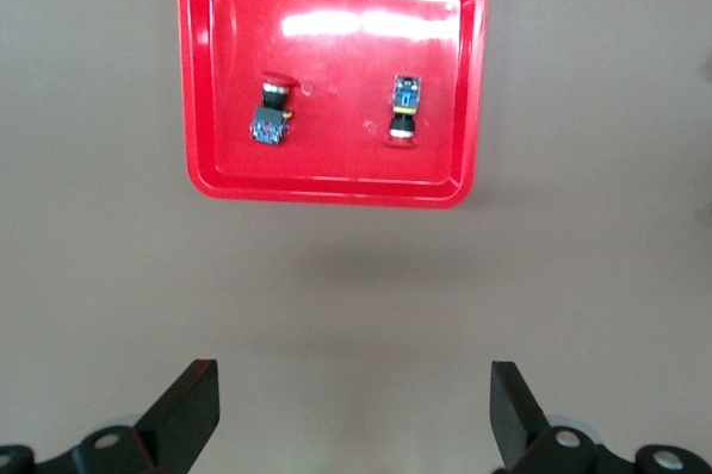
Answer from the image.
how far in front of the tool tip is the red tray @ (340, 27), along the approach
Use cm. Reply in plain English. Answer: Only counting the approach direction, the red tray is forward of the fingertip plane by 38.0 centimetres.
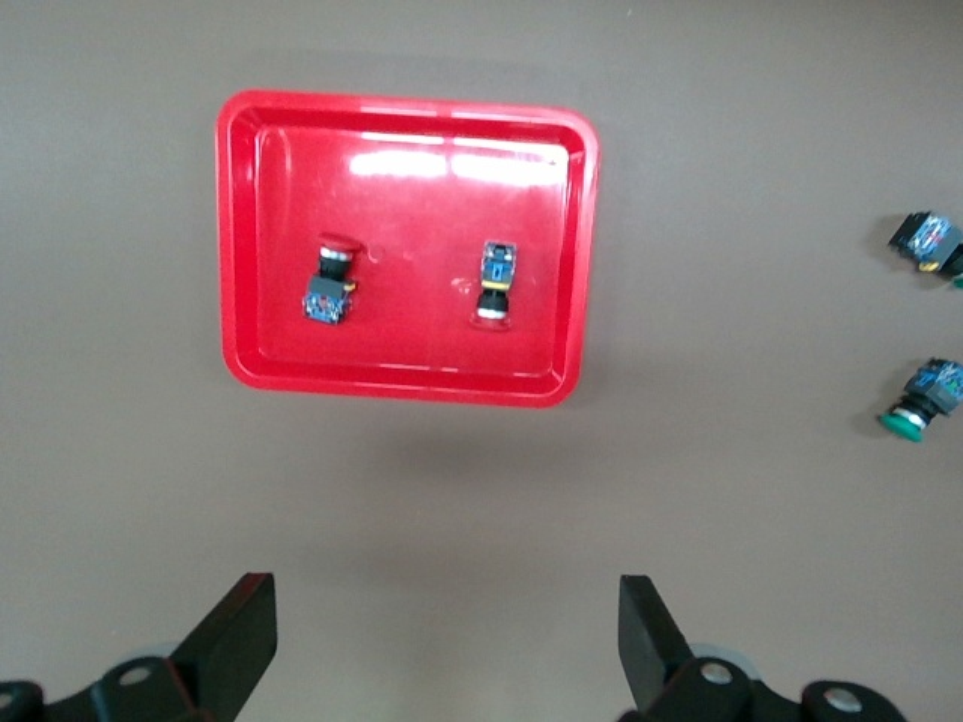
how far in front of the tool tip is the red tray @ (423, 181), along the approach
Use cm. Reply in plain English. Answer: Only counting the approach direction, the red tray is forward of the fingertip plane by 38.7 centimetres.
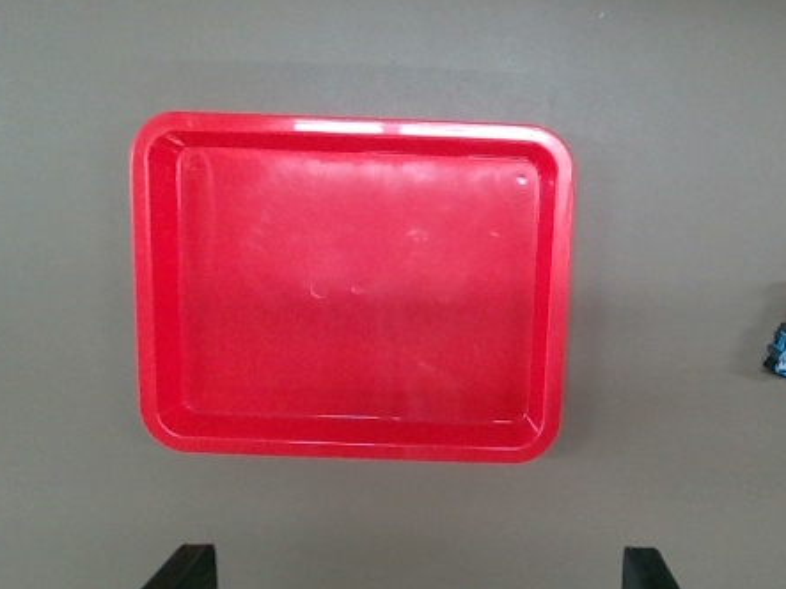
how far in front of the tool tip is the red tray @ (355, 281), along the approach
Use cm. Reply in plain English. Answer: Only counting the approach direction, the red tray is forward of the fingertip plane by 39.5 centimetres.
